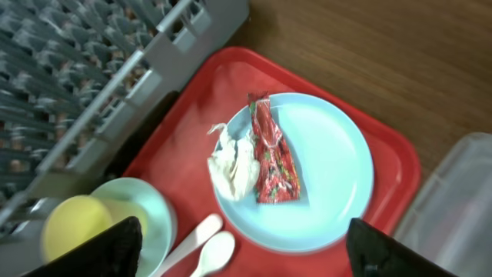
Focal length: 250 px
### How far is the red tray at 236,72 laterally from where the fingertips are? (Unit: m) Answer in JSON. Use signs: + is left.
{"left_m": 0.012}

### How close are the fingertips to the pale blue plate at 297,226, distance-wise? (Unit: m) Answer in JSON.
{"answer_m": 0.217}

### How far in the gripper's pointing direction does the red tray at 236,72 lie beyond the fingertips? (Unit: m) Answer in JSON.
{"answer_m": 0.280}

